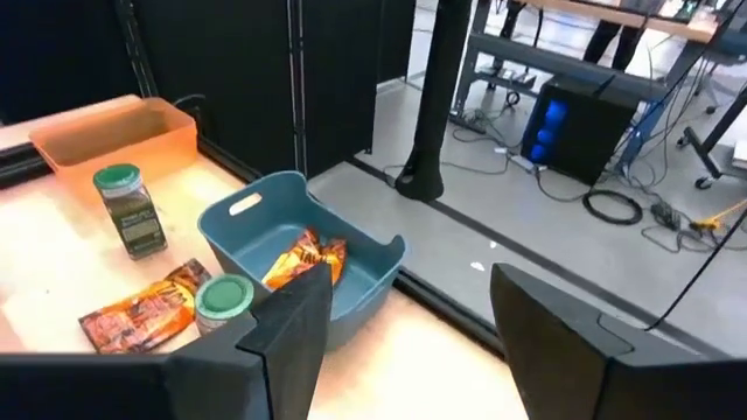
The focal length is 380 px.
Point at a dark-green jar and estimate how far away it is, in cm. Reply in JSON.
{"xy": [118, 180], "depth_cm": 38.9}
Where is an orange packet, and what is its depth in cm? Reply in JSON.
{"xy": [138, 322], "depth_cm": 37.0}
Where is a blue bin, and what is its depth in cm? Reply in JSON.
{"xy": [255, 222], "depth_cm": 46.6}
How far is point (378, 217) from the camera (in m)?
1.834
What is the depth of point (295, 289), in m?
0.083
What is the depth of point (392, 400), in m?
0.348
